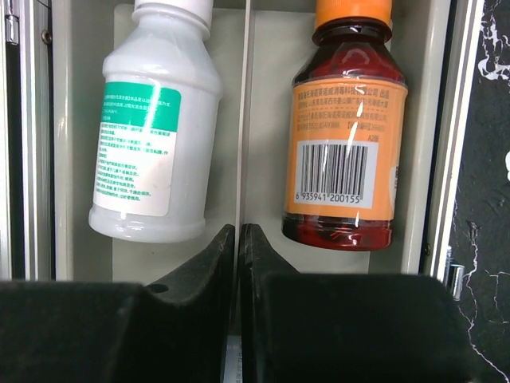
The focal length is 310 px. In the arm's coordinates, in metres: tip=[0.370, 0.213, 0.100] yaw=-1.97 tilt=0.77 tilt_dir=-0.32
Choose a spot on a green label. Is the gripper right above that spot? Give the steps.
Green label: at (142, 105)
Going straight down, the gripper lands at: (238, 229)
Offset right in the picture ≈ -0.029 m
Offset up in the picture ≈ 0.051 m
Picture right, in the arm's axes = (cos(yaw), sin(yaw)) = (cos(-1.97), sin(-1.97)) = (-0.389, -0.921)
Picture up, in the arm's axes = (-sin(yaw), cos(yaw)) = (0.921, -0.389)
Move = offset right · picture right + offset up · picture up = -0.029 · (-0.389, -0.921) + 0.051 · (0.921, -0.389) = (0.058, 0.007) m
Goal = tip + move = (0.370, 0.213) + (0.058, 0.007) = (0.428, 0.220) m
Length of the move = √(0.058² + 0.007²) = 0.058 m
Lined up (within 0.02 m)? 0.058 ≥ 0.02, so no
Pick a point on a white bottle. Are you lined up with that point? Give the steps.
White bottle: at (163, 83)
Going straight down, the gripper lands at: (238, 229)
Offset right in the picture ≈ -0.022 m
Offset up in the picture ≈ 0.059 m
Picture right, in the arm's axes = (cos(yaw), sin(yaw)) = (cos(-1.97), sin(-1.97)) = (-0.389, -0.921)
Picture up, in the arm's axes = (-sin(yaw), cos(yaw)) = (0.921, -0.389)
Move = offset right · picture right + offset up · picture up = -0.022 · (-0.389, -0.921) + 0.059 · (0.921, -0.389) = (0.063, -0.003) m
Goal = tip + move = (0.370, 0.213) + (0.063, -0.003) = (0.433, 0.210) m
Length of the move = √(0.063² + (-0.003)²) = 0.063 m
Lined up (within 0.02 m)? 0.063 ≥ 0.02, so no
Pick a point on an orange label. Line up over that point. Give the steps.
Orange label: at (346, 133)
Going straight down, the gripper lands at: (238, 229)
Offset right in the picture ≈ 0.043 m
Offset up in the picture ≈ 0.043 m
Picture right, in the arm's axes = (cos(yaw), sin(yaw)) = (cos(-1.97), sin(-1.97)) = (-0.389, -0.921)
Picture up, in the arm's axes = (-sin(yaw), cos(yaw)) = (0.921, -0.389)
Move = offset right · picture right + offset up · picture up = 0.043 · (-0.389, -0.921) + 0.043 · (0.921, -0.389) = (0.023, -0.056) m
Goal = tip + move = (0.370, 0.213) + (0.023, -0.056) = (0.393, 0.157) m
Length of the move = √(0.023² + (-0.056)²) = 0.061 m
Lined up already (within 0.02 m)? 0.061 ≥ 0.02, so no
